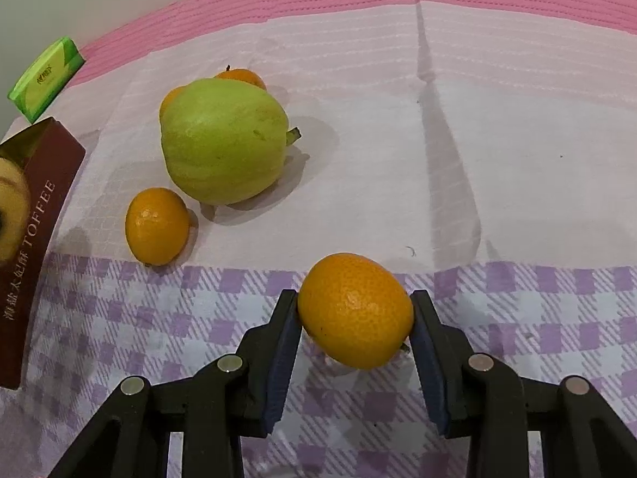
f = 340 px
Compared to the small orange at column 356, row 310, is the green guava at column 224, row 141 more to the left or to the right in this photo?
left
I need to know whether the small orange at column 356, row 310 is narrow enough for fingers that open to 0.6 in. Is it? Write 1 for yes and 0 for no.
0
vertically in the picture, does the small orange at column 356, row 310 go down or up to reach the green guava at column 224, row 141?
up
